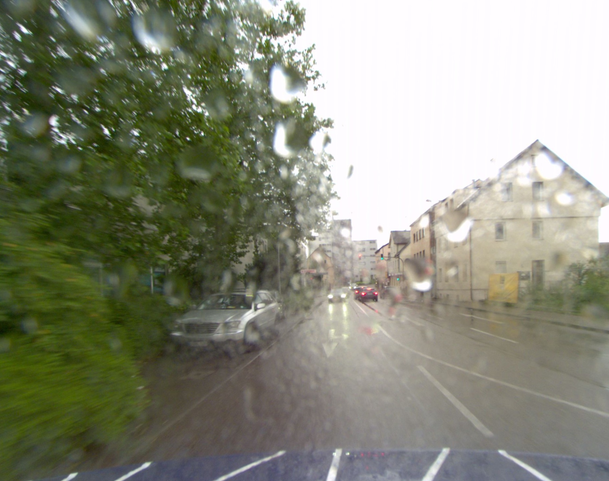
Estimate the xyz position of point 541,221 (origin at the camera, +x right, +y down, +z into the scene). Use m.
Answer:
(17.46, -1.42, 21.99)

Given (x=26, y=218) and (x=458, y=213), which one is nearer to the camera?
(x=26, y=218)

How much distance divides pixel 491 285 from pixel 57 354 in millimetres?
22186

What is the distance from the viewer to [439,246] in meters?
30.7

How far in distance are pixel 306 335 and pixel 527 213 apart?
20.2 m

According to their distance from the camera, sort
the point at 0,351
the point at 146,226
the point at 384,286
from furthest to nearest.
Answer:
the point at 384,286, the point at 146,226, the point at 0,351

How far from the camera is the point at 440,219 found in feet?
103

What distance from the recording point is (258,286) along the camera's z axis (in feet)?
70.2

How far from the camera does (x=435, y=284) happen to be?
99.5 feet

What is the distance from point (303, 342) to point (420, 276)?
89.1 ft

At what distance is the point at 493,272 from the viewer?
21851 mm

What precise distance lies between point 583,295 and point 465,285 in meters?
10.4

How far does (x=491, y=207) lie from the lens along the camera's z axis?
2245 centimetres

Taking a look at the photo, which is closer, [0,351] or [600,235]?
[0,351]

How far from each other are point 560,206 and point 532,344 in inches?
403

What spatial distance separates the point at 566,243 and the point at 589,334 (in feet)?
54.4

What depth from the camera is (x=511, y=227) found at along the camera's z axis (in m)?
22.2

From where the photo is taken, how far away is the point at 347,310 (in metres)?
22.8

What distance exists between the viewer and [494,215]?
879 inches

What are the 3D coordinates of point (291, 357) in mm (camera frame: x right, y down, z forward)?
(-299, 2977, 7835)

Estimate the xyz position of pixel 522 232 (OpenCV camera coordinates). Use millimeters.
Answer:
(16093, -615, 22017)

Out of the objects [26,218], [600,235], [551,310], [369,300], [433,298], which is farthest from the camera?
[369,300]

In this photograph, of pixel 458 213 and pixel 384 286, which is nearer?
pixel 458 213
